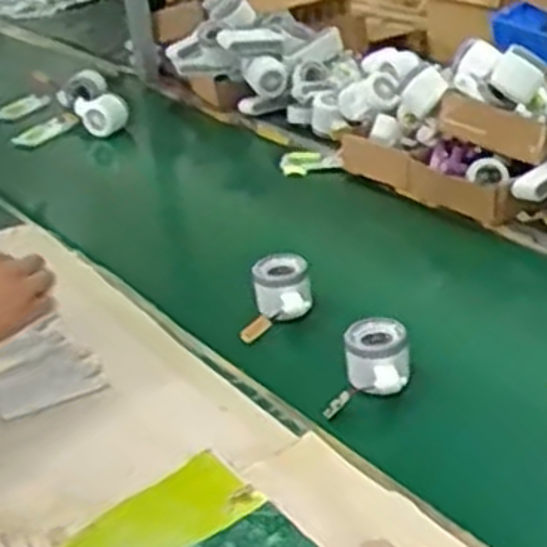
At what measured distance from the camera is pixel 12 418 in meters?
0.957

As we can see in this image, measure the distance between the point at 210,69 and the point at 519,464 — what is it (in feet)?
2.810

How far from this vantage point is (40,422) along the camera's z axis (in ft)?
3.128

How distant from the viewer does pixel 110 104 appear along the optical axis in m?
1.661

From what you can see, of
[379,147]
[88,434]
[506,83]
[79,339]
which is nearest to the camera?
[88,434]

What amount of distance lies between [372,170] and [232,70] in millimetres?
386

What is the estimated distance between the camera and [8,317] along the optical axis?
3.021 ft

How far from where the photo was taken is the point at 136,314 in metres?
1.113

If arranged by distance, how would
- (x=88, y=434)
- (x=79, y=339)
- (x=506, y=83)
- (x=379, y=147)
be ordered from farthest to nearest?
(x=379, y=147)
(x=506, y=83)
(x=79, y=339)
(x=88, y=434)

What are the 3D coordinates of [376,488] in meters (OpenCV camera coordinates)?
(0.082, 0.172, 0.800)

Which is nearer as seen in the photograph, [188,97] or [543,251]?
[543,251]

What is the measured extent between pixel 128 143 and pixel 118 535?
1161 mm

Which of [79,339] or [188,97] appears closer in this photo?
[79,339]

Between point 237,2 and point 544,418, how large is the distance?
0.888 m

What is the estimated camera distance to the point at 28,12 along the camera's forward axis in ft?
8.511

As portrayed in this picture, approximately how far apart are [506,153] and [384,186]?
0.182 m

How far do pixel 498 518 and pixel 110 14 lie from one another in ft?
5.394

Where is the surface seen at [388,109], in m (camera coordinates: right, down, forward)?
(0.162, -0.230, 1.435)

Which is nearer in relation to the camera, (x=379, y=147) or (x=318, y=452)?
(x=318, y=452)

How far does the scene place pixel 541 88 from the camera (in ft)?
4.098

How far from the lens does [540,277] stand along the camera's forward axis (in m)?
1.256

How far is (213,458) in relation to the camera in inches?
33.76

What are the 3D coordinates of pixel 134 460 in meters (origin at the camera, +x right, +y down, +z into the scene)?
(-0.120, 0.162, 0.887)
